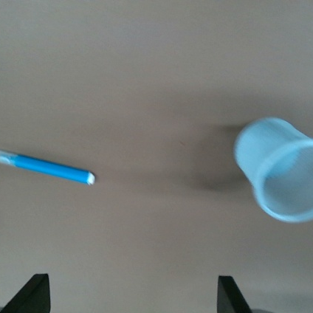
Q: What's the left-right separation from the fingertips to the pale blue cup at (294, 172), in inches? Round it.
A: right 7 in
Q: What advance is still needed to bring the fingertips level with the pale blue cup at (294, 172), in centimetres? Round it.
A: 20 cm
